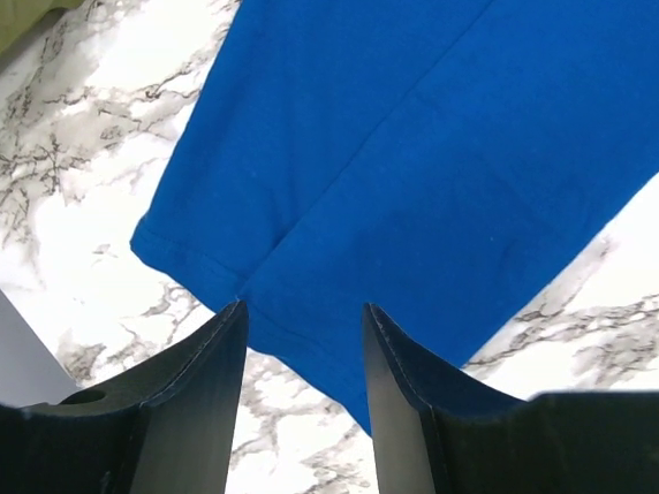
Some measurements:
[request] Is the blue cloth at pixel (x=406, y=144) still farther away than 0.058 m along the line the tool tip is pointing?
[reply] yes
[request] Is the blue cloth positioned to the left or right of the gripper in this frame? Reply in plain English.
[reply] Right.
